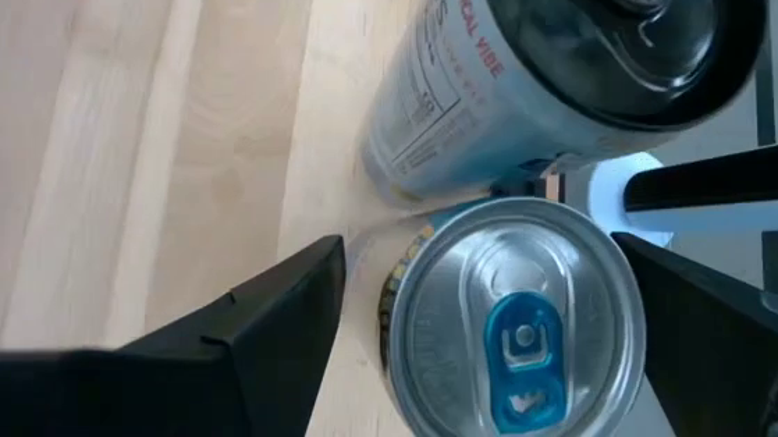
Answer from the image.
**Question:** How far would the fingers have to move in a straight line to touch the dark-topped can @ (x=574, y=32)?
**Answer:** 0.059 meters

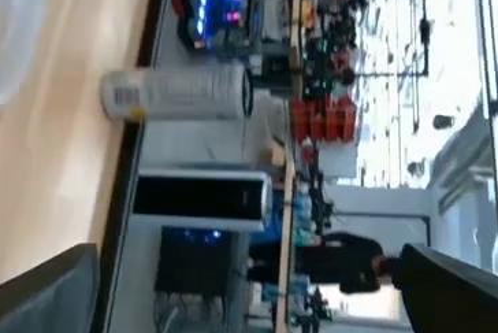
**Question:** How far would the fingers have to move in a straight line to touch the far-edge can @ (x=182, y=93)?
**Answer:** 0.363 meters

